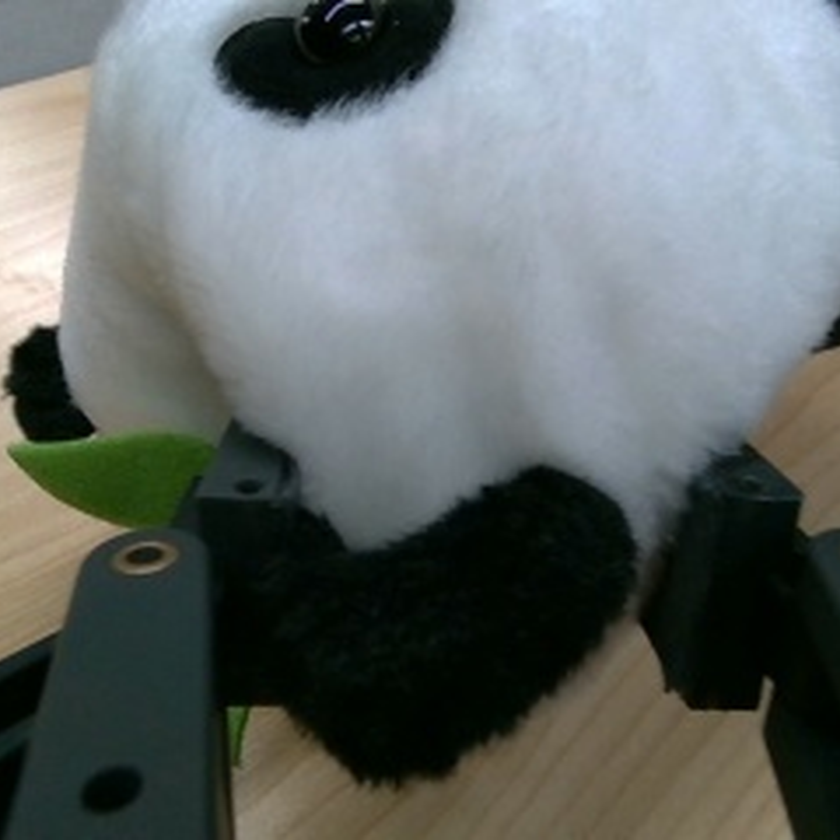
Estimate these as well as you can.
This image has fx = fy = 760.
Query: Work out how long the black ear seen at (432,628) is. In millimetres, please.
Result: about 39 mm
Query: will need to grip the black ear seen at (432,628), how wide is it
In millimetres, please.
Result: about 26 mm
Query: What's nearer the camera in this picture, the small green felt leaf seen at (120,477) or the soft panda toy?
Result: the soft panda toy
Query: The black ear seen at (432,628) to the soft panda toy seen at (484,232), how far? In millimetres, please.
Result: about 47 mm
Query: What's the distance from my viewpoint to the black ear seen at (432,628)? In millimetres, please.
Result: about 89 mm
